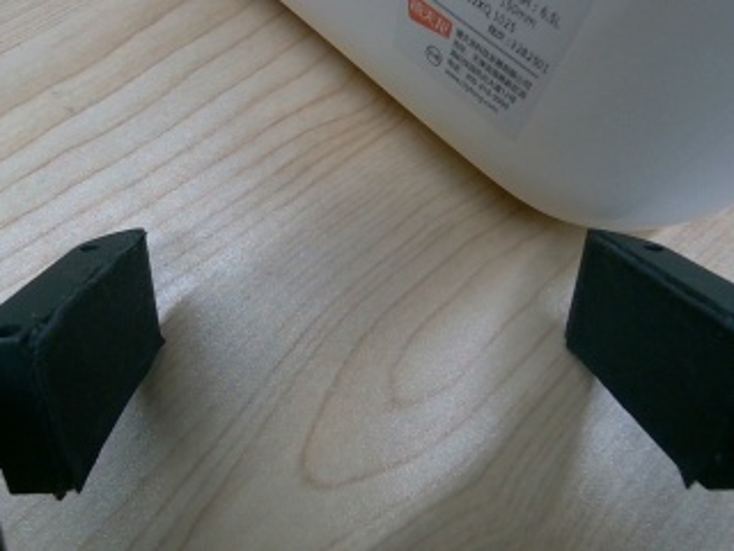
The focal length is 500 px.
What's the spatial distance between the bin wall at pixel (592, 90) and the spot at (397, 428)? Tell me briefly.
About 7.2 centimetres, straight-line.
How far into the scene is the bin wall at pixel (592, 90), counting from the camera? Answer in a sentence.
Its depth is about 8.0 centimetres.
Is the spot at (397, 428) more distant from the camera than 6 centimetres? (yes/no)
yes
